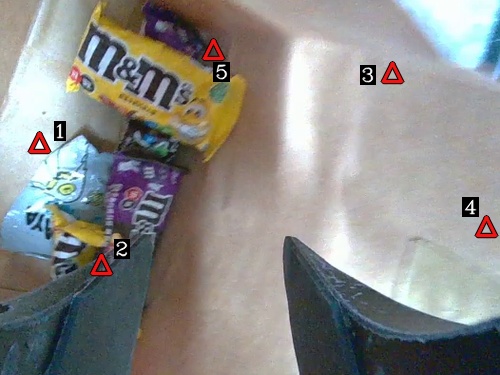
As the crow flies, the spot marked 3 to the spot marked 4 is 13.5 cm.
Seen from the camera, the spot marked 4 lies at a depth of 28.4 cm.
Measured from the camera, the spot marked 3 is 28.7 cm away.
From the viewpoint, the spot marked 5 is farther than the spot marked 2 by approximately 19.0 cm.
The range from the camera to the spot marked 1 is 27.7 cm.
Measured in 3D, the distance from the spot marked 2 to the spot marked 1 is 21.5 cm.
